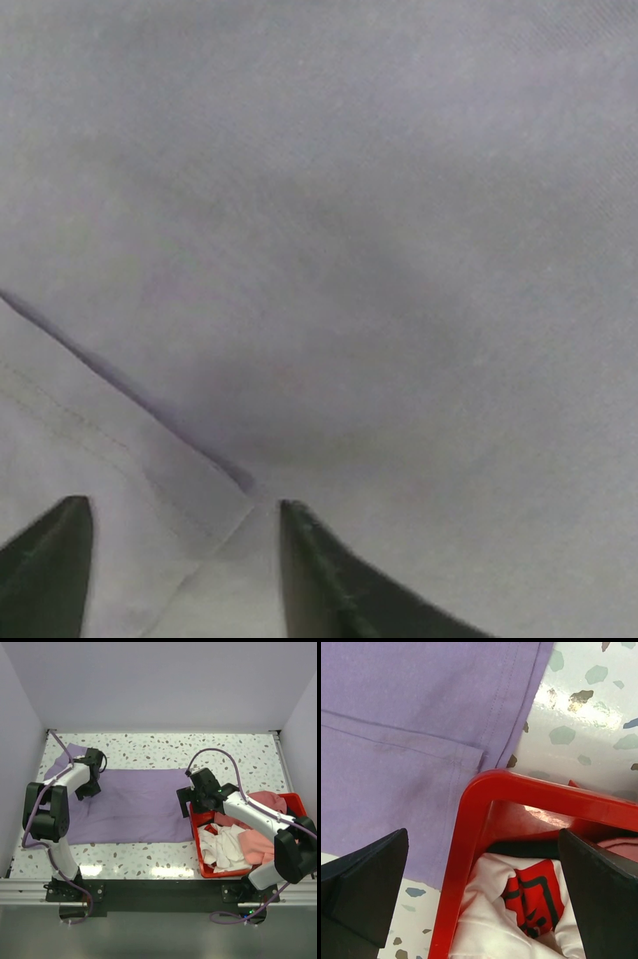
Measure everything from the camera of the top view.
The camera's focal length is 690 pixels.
How far should I advance the hand so its fingertips are level with the purple fabric t-shirt at pixel (387, 237)? In millimeters, please. A rough figure will do. About 42 mm.
Tell me the sideways distance I'd have to cover to line up with the purple fabric t-shirt at pixel (387, 237). In millimeters, please. A rough figure will do. 44 mm to the right.
